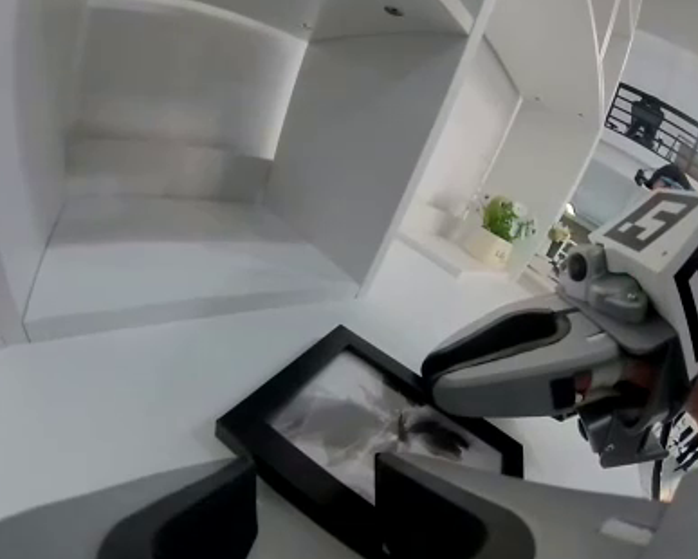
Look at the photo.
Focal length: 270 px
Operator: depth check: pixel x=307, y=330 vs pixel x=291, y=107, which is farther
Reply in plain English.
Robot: The farther one is pixel x=291, y=107.
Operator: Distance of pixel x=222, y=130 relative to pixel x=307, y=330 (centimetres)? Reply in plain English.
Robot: Around 29.8 centimeters, point to point.
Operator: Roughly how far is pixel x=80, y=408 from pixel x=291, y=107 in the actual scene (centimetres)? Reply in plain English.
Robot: Straight line: 38.4 centimeters.
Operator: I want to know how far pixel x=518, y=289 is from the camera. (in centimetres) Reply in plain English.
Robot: Roughly 72.3 centimeters from the viewpoint.
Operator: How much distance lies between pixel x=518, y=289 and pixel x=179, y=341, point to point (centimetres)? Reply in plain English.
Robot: Roughly 82.4 centimeters in a straight line.
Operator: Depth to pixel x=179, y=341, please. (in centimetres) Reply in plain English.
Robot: Maybe 14.0 centimeters.
